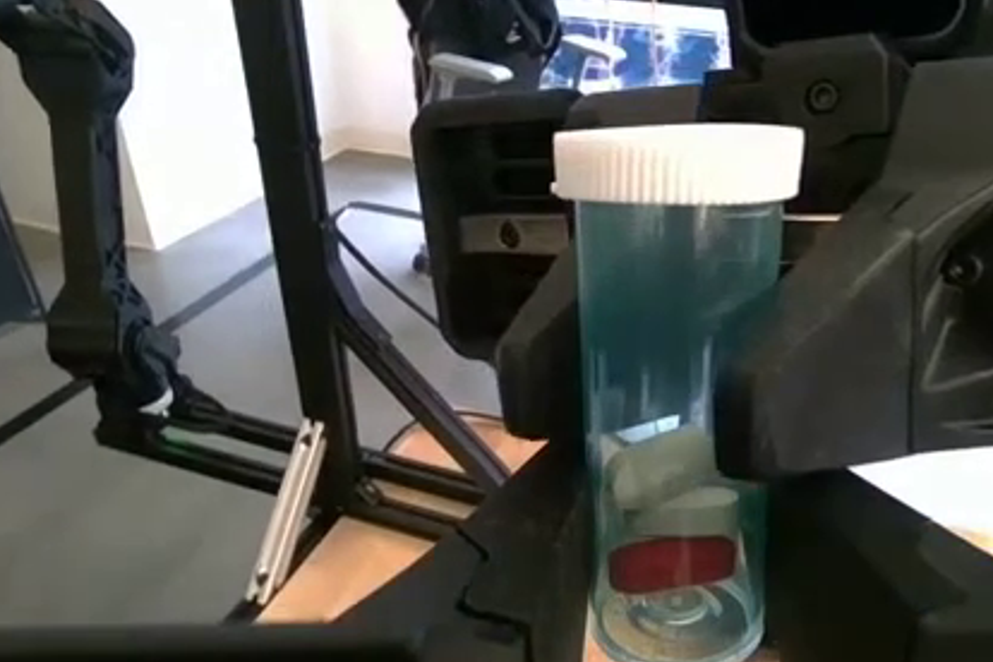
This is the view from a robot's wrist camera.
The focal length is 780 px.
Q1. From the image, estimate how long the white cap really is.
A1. 27 millimetres

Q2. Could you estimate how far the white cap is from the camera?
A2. 78 millimetres

